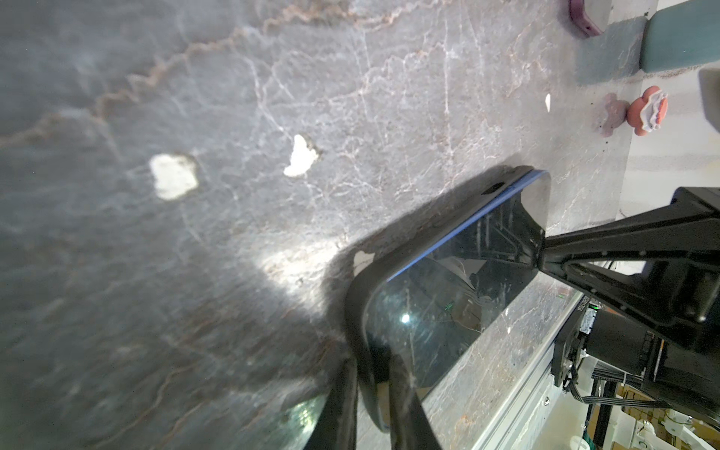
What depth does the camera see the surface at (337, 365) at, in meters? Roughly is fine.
0.09 meters
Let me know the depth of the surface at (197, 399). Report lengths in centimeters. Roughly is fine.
6 centimeters
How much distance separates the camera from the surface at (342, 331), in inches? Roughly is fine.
4 inches
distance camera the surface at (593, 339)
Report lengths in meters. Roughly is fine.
0.33 meters
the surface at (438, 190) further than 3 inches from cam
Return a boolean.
true
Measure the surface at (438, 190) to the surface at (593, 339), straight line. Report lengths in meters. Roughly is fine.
0.38 meters
